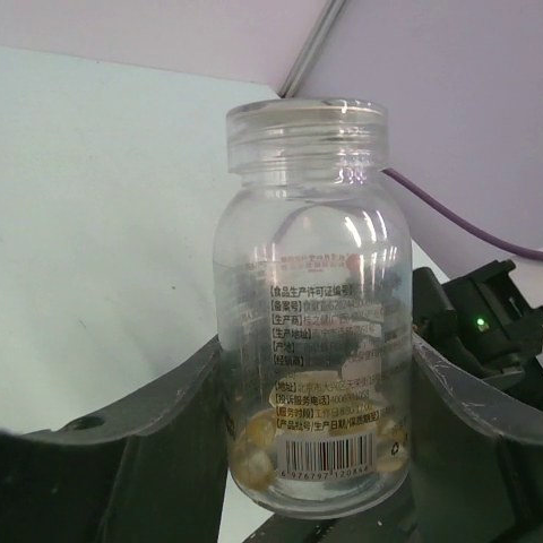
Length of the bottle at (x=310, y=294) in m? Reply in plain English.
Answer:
Somewhere around 0.092 m.
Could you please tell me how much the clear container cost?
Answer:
I can't tell what it cost from the photo.
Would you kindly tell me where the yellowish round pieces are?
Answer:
In the bottom of the clear bottle.
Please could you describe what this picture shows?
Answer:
A clear, capped bottle with Chinese text and a barcode on it is held between two dark gripper fingers, with some yellowish round pieces inside, a pale surface behind it, and a black device with a small green light to the right.
